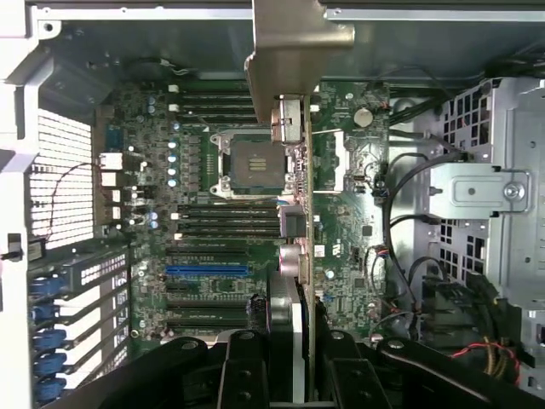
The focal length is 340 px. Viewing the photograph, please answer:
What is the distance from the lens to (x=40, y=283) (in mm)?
249

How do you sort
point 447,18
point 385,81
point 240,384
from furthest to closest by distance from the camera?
1. point 385,81
2. point 447,18
3. point 240,384

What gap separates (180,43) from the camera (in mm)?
268

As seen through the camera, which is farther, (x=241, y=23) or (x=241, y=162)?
(x=241, y=162)

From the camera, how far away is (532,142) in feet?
0.94

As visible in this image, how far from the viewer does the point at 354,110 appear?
0.36 metres

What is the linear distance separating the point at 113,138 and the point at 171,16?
18.4 centimetres

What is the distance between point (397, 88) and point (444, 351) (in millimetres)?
272

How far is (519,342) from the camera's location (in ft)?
0.95

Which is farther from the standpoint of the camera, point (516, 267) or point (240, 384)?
point (516, 267)

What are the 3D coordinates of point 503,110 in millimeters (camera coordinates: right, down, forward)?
(199, -84, 284)

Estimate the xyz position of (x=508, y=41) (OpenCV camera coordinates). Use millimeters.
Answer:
(186, -131, 260)

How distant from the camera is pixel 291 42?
3.40 inches

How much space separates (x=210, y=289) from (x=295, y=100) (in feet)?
0.97

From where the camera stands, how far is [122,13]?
0.21 metres

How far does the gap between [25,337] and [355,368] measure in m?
0.24

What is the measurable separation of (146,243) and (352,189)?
23.6 cm

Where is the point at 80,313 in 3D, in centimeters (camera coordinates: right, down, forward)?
(-16.2, 8.9, 28.0)

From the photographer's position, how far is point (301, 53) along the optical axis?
0.294 ft

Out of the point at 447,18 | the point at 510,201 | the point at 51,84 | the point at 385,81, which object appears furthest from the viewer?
the point at 385,81

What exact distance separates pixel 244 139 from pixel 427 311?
252mm

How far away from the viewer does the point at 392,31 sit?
24.1 centimetres

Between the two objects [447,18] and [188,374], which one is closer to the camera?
[188,374]
